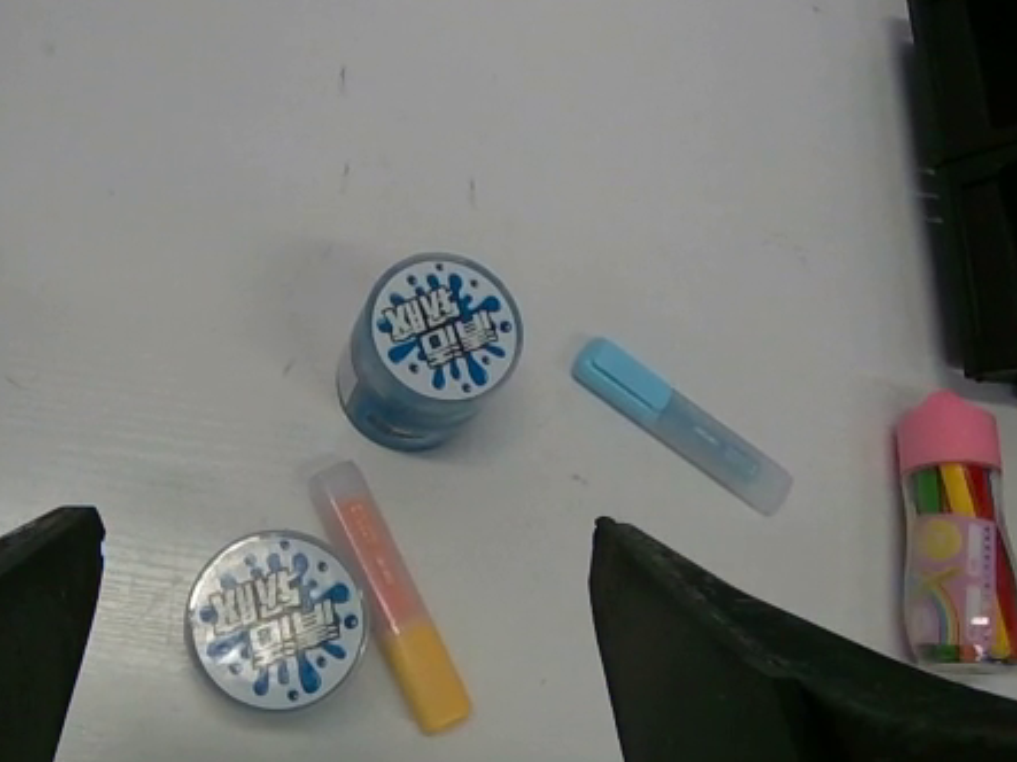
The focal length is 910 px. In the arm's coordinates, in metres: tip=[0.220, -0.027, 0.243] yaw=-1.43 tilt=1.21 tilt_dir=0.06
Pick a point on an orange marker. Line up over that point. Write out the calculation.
Orange marker: pixel (430, 682)
Spot straight below the gripper: (259, 631)
Gap right in the picture: about 0.074 m
Gap up in the picture: about -0.013 m
Picture right, in the arm's axes = (cos(yaw), sin(yaw)) = (cos(-1.43), sin(-1.43)) = (0.140, -0.990)
Picture up, in the arm's axes = (-sin(yaw), cos(yaw)) = (0.990, 0.140)
Move = gap right * picture right + gap up * picture up = 0.074 * (0.140, -0.990) + (-0.013) * (0.990, 0.140) = (-0.003, -0.075) m
Goal = tip + move = (0.220, -0.027) + (-0.003, -0.075) = (0.217, -0.102) m
Length of the move = sqrt((-0.003)^2 + (-0.075)^2) = 0.075 m
Lined up before the move (within 0.02 m)? 0.075 >= 0.02, so no
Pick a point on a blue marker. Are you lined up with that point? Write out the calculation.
Blue marker: pixel (602, 368)
Spot straight below the gripper: (259, 631)
Gap right in the picture: about 0.157 m
Gap up in the picture: about 0.128 m
Picture right, in the arm's axes = (cos(yaw), sin(yaw)) = (cos(-1.43), sin(-1.43)) = (0.140, -0.990)
Picture up, in the arm's axes = (-sin(yaw), cos(yaw)) = (0.990, 0.140)
Move = gap right * picture right + gap up * picture up = 0.157 * (0.140, -0.990) + 0.128 * (0.990, 0.140) = (0.149, -0.138) m
Goal = tip + move = (0.220, -0.027) + (0.149, -0.138) = (0.369, -0.165) m
Length of the move = sqrt(0.149^2 + (-0.138)^2) = 0.203 m
Lined up (within 0.02 m)? 0.203 >= 0.02, so no
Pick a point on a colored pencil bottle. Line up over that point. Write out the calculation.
Colored pencil bottle: pixel (965, 613)
Spot straight below the gripper: (259, 631)
Gap right in the picture: about 0.311 m
Gap up in the picture: about 0.016 m
Picture right, in the arm's axes = (cos(yaw), sin(yaw)) = (cos(-1.43), sin(-1.43)) = (0.140, -0.990)
Picture up, in the arm's axes = (-sin(yaw), cos(yaw)) = (0.990, 0.140)
Move = gap right * picture right + gap up * picture up = 0.311 * (0.140, -0.990) + 0.016 * (0.990, 0.140) = (0.059, -0.306) m
Goal = tip + move = (0.220, -0.027) + (0.059, -0.306) = (0.279, -0.333) m
Length of the move = sqrt(0.059^2 + (-0.306)^2) = 0.312 m
Lined up before the move (within 0.02 m)? 0.312 >= 0.02, so no
